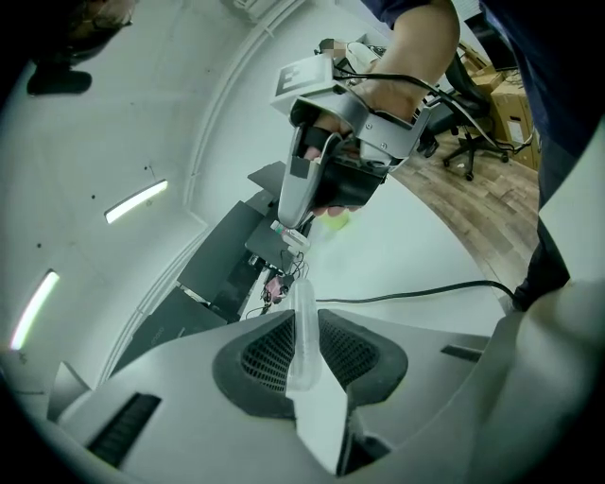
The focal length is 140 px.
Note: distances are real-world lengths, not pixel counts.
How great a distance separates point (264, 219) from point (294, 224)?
2.100 feet

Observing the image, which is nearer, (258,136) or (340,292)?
(340,292)

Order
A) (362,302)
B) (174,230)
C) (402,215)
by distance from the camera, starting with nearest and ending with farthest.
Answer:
(362,302) < (402,215) < (174,230)

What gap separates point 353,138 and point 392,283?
0.802ft

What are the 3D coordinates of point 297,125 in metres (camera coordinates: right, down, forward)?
(-0.006, -0.105, 0.109)

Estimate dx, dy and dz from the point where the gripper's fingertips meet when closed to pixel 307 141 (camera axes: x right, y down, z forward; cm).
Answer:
(-0.5, -14.5, 0.6)

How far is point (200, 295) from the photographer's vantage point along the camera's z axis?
0.612 m

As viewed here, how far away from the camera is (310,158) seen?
119 millimetres

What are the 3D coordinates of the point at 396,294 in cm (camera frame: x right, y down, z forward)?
(14.8, 8.7, 19.7)

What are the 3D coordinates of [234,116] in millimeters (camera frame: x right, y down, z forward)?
(-1253, -2251, 1947)

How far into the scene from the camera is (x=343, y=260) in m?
0.406

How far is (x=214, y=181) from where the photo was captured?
2.719 metres

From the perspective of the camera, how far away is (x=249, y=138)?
2180 millimetres

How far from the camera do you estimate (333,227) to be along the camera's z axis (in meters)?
0.540

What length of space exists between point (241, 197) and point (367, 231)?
308.1cm

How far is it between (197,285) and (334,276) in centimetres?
68.9

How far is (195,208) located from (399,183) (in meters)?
4.297

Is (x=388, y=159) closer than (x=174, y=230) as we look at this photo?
Yes

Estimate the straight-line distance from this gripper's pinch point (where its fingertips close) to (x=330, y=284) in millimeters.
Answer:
295

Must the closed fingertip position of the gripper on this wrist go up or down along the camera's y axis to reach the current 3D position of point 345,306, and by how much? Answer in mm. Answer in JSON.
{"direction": "down", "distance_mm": 95}

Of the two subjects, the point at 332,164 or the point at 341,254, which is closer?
the point at 332,164

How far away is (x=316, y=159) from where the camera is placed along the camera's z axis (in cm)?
11.7

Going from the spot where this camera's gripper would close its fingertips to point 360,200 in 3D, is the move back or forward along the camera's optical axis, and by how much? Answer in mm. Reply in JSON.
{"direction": "forward", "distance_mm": 46}

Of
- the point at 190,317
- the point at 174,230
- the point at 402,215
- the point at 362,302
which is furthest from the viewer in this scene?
the point at 174,230

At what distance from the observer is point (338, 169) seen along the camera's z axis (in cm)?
15.3

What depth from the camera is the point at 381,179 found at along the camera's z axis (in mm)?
142

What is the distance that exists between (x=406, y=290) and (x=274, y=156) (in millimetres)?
2782
